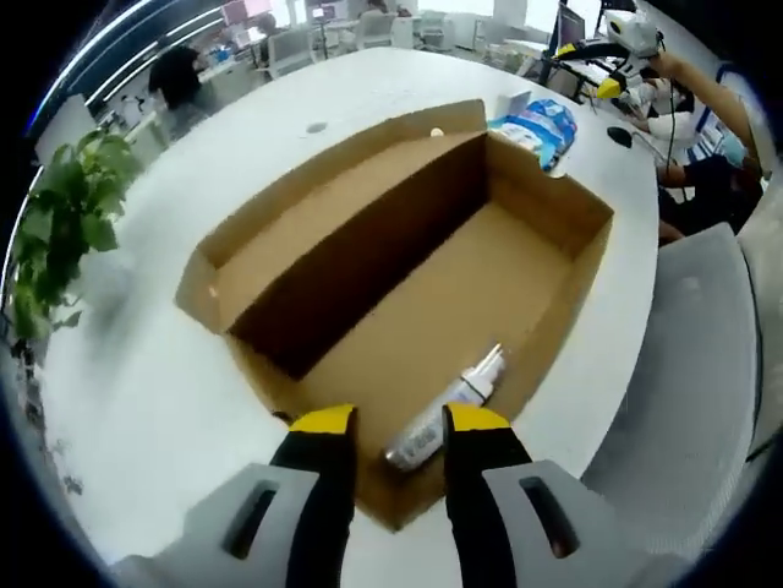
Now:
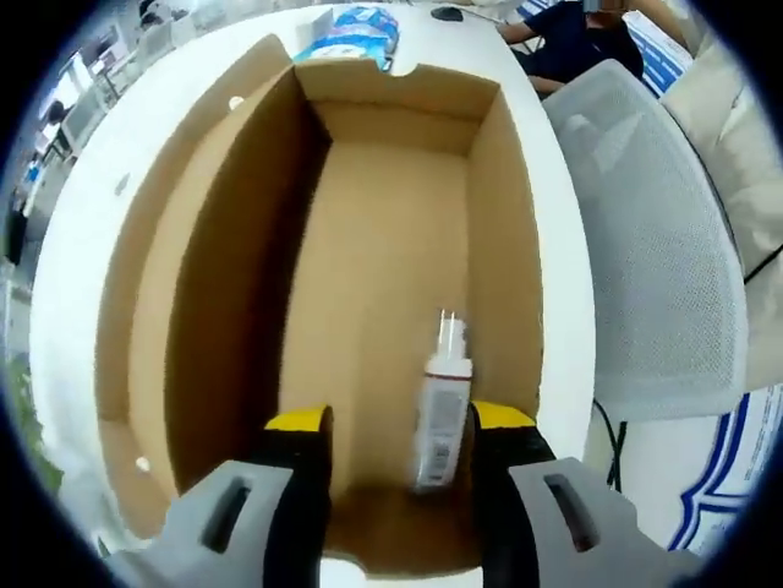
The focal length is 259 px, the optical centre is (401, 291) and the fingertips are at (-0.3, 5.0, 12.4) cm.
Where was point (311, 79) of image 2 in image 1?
[493, 148]
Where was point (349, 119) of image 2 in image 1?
[506, 191]
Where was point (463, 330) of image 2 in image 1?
[500, 367]
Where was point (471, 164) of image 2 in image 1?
[572, 268]
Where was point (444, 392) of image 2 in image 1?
[463, 397]
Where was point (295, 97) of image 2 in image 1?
[476, 155]
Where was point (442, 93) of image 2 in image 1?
[574, 203]
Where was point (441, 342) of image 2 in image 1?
[482, 364]
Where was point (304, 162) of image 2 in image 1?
[461, 204]
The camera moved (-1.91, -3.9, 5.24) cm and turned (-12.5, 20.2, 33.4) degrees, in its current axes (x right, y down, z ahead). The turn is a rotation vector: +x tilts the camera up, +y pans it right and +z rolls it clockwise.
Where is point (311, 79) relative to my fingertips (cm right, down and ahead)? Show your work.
Match in image 1: (493, 148)
Lens distortion: too large to triangulate
Depth ≈ 13.3 cm
Right of the camera ≈ -6.6 cm
Down from the camera ≈ -15.5 cm
From the fingertips = (right, down, depth) - fingertips = (-6.6, -15.5, 13.3) - (-0.3, 5.0, 12.4) = (-6.3, -20.5, 0.9) cm
Between the fingers? no
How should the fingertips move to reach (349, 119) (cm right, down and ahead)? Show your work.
Match in image 1: (506, 191)
Lens distortion: too large to triangulate
Depth ≈ 17.9 cm
Right of the camera ≈ -4.3 cm
Down from the camera ≈ -14.4 cm
From the fingertips = (right, down, depth) - fingertips = (-4.3, -14.4, 17.9) - (-0.3, 5.0, 12.4) = (-4.0, -19.4, 5.5) cm
Between the fingers? no
